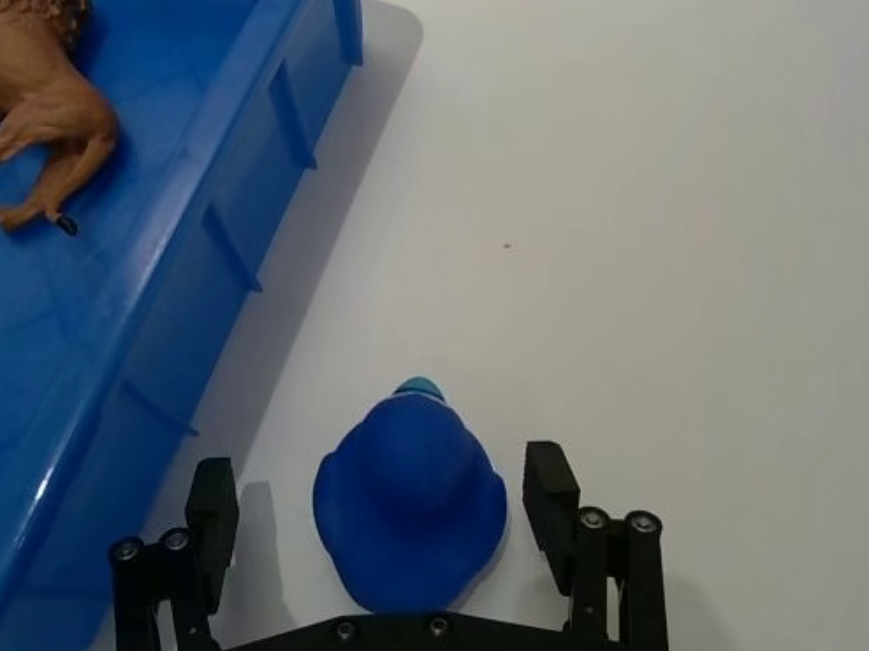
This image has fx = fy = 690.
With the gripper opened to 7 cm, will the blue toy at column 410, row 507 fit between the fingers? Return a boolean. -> True
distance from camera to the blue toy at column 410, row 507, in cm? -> 15.2 cm
